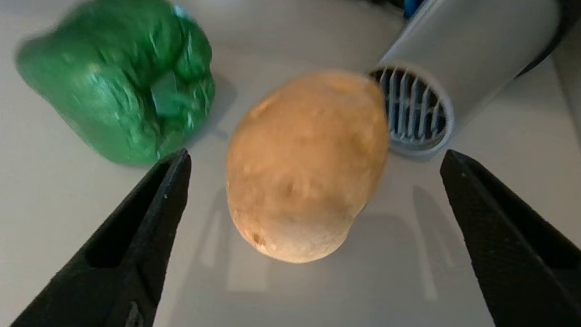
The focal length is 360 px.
The camera sees pixel [155, 8] at a depth of 17.8 cm.
The distance between the lens and pixel [100, 210] is 16.3 cm.
Relative to the camera, pixel [449, 264] sits at a depth of 14.6 cm.
The camera sees pixel [112, 110] at a depth of 16.2 cm.
The direct distance between pixel [155, 8] and pixel [449, 264] works out to 17.9 cm.
The camera is separated from pixel [47, 199] by 16.7 cm.
